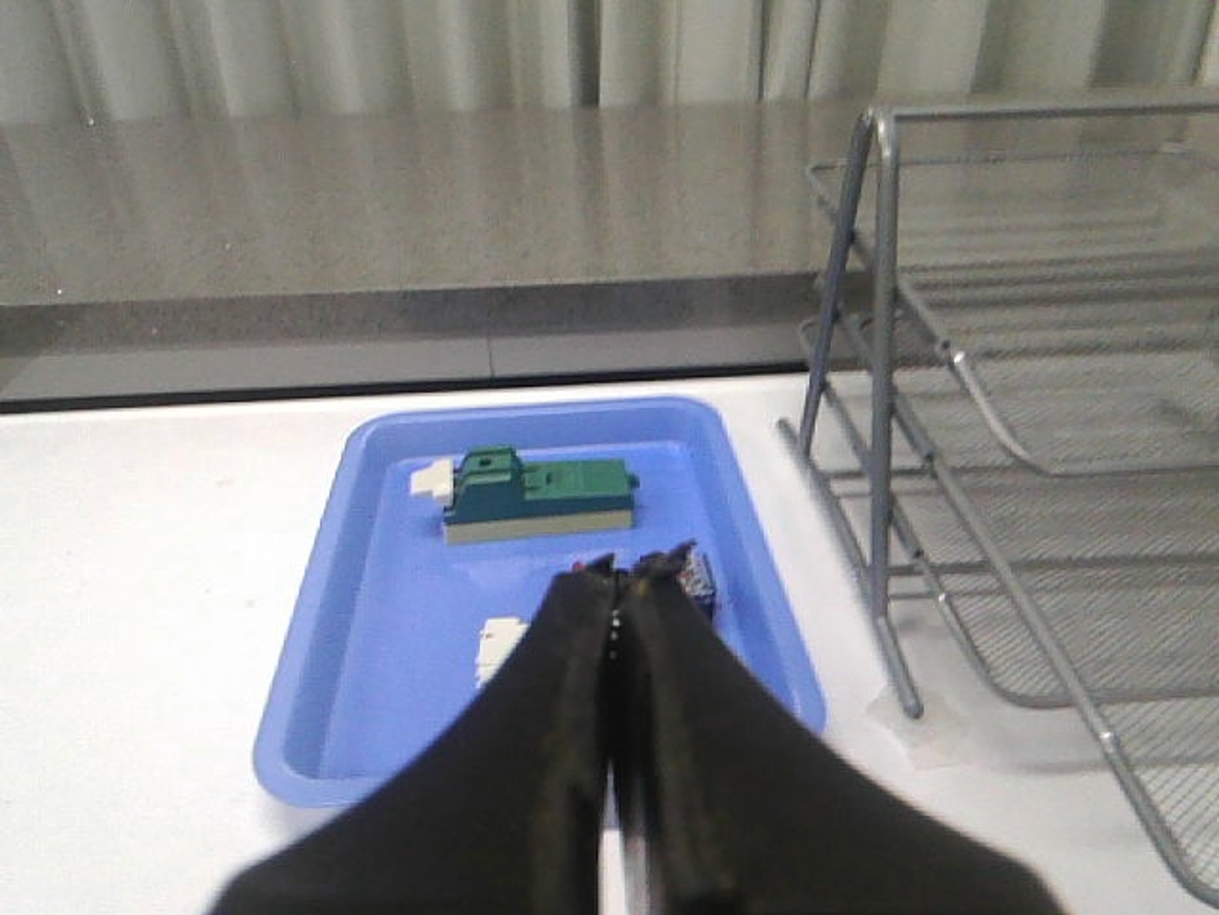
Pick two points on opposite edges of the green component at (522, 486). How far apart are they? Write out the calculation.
Actual size ≈ 11.6 cm
Edges: (454, 486), (637, 486)
Size in pixels = 637 - 454 = 183 px
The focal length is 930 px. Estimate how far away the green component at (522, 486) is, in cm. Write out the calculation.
Depth = focal length * actual size / size in pixels = 930 * 11.6 / 183 = 59.0 cm
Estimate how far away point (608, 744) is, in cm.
10.1
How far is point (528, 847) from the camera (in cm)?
6.3
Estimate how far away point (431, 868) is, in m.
0.060
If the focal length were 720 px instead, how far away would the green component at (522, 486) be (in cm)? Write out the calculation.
Depth = focal length * actual size / size in pixels = 720 * 11.6 / 183 = 45.6 cm
